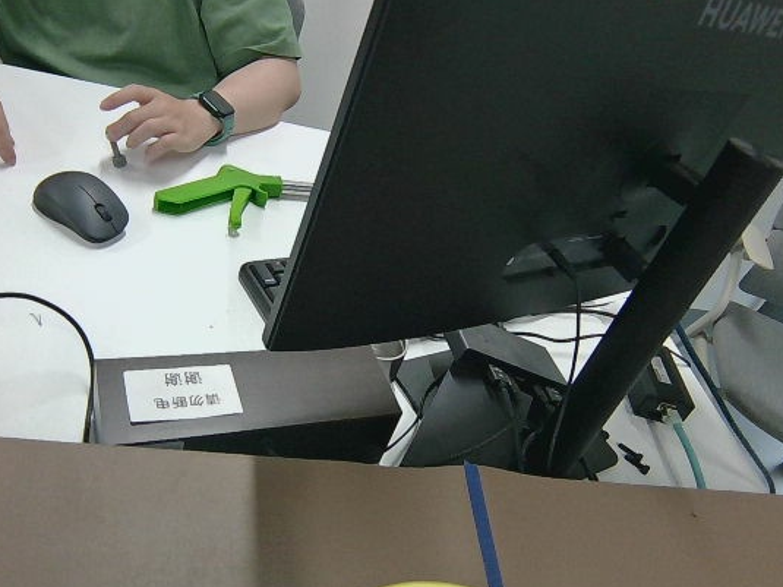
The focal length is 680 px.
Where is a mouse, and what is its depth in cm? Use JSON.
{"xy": [75, 199], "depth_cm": 69.3}
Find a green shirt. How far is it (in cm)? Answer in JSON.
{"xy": [171, 27], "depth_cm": 100.4}
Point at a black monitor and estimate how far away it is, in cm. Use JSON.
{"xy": [530, 158], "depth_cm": 42.3}
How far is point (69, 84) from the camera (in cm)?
92.0
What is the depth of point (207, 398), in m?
0.498
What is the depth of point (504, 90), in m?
0.370
